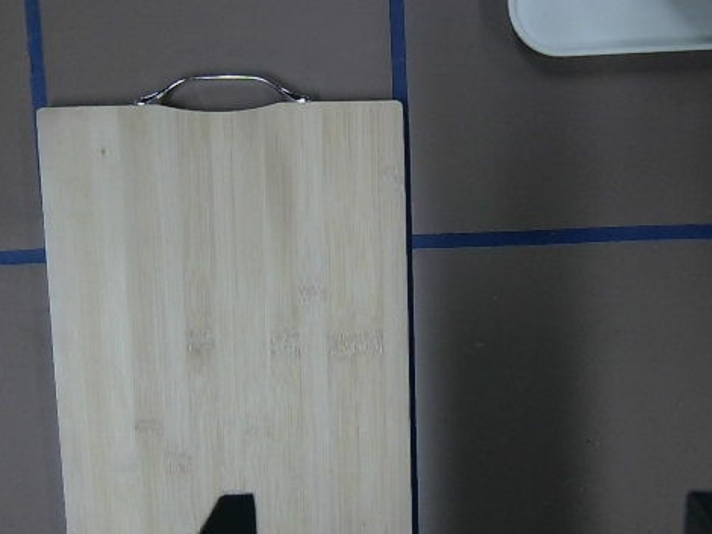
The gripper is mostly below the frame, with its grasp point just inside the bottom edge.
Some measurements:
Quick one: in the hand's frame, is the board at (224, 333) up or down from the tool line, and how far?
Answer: down by 2.7 centimetres
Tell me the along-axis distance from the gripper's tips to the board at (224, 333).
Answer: around 30.9 centimetres
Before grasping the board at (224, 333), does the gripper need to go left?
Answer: yes
